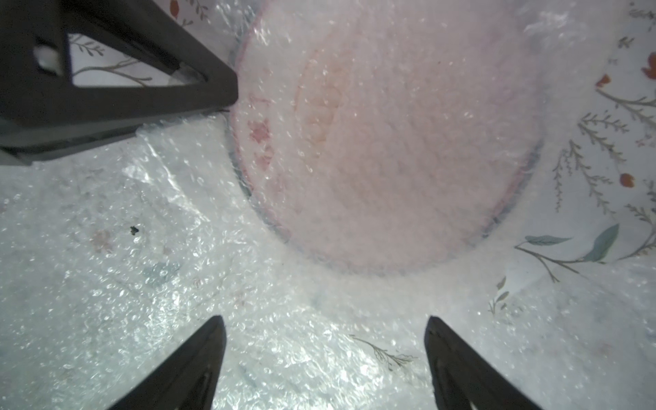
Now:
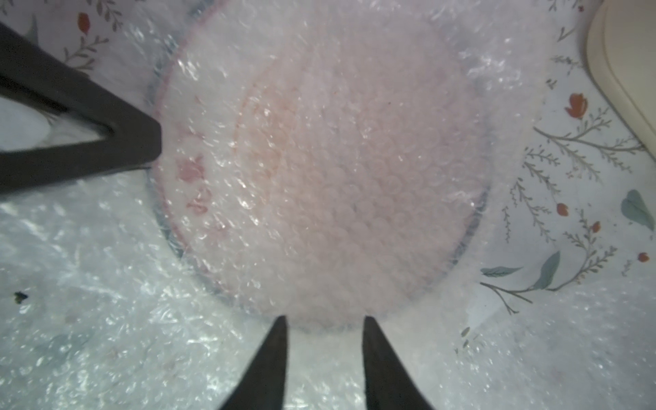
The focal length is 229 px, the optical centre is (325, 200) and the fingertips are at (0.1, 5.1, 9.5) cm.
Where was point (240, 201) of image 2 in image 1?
[298, 151]
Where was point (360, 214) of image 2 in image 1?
[404, 168]
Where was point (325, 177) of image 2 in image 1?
[373, 133]
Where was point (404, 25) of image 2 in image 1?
out of view
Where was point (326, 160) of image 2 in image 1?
[375, 117]
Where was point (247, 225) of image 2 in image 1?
[303, 172]
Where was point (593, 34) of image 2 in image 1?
out of view
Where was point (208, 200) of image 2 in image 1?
[272, 148]
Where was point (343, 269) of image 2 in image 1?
[386, 215]
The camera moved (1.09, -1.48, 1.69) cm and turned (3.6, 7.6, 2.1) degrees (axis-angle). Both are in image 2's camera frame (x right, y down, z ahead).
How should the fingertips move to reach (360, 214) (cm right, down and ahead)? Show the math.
In image 1: (404, 168)
Lens distortion: small, but non-square pixels can throw off triangulation
Depth ≈ 13.8 cm
Right of the camera = (x - centre x) × depth / focal length = (360 - 325) × 13.8 / 229 = 2.1 cm
Down from the camera = (y - centre y) × depth / focal length = (214 - 200) × 13.8 / 229 = 0.8 cm
Offset = (right, down, depth) - fingertips = (2.1, 0.8, 13.8) - (0.1, 5.1, 9.5) = (2.0, -4.3, 4.3) cm
Would the fingertips close on that exact spot? no
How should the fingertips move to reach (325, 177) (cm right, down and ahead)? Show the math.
In image 1: (373, 133)
Lens distortion: small, but non-square pixels can throw off triangulation
Depth ≈ 13.5 cm
Right of the camera = (x - centre x) × depth / focal length = (325 - 325) × 13.5 / 229 = 0.0 cm
Down from the camera = (y - centre y) × depth / focal length = (177 - 200) × 13.5 / 229 = -1.4 cm
Offset = (right, down, depth) - fingertips = (0.0, -1.4, 13.5) - (0.1, 5.1, 9.5) = (-0.1, -6.5, 4.0) cm
Would the fingertips close on that exact spot? no
